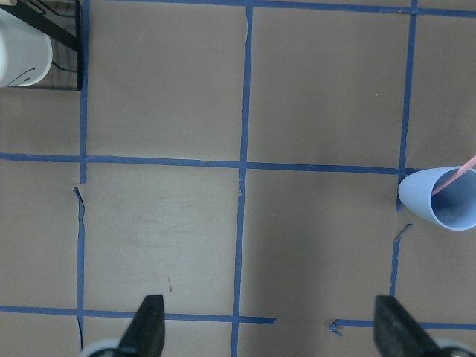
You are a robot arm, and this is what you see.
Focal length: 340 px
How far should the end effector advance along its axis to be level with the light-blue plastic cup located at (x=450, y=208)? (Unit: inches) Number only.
12.7
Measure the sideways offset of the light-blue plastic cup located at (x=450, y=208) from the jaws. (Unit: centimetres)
right: 27.9
